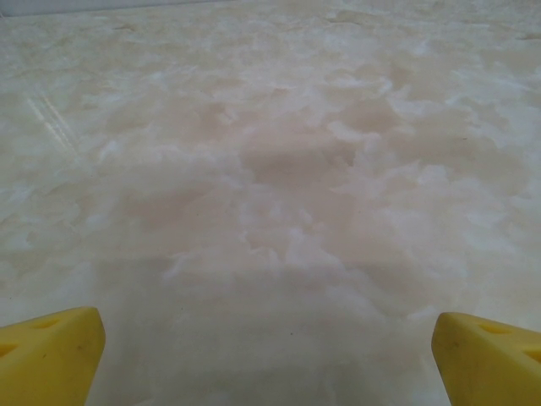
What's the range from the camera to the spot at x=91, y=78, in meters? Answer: roughly 0.275 meters
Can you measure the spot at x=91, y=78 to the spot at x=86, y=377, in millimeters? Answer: roughly 260 millimeters
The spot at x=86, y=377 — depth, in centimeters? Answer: roughly 8.8 centimeters
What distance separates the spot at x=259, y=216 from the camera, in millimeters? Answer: roughly 182 millimeters
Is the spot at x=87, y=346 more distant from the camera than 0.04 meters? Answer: yes
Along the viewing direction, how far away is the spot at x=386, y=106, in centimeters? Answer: roughly 23.2 centimeters
